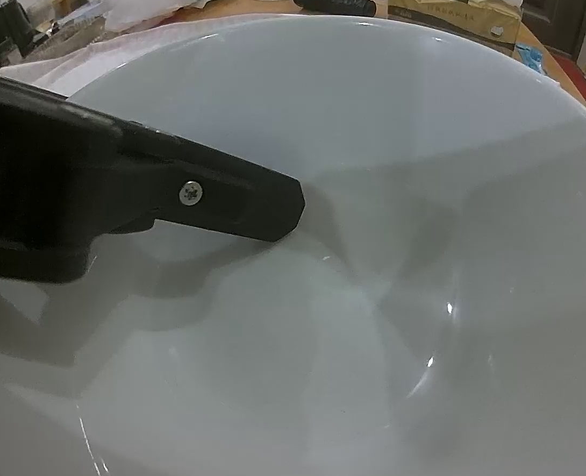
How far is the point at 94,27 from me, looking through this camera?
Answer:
17 inches
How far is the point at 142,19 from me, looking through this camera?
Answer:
15 inches
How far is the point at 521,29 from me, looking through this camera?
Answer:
14 inches
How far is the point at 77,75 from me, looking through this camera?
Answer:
14 inches
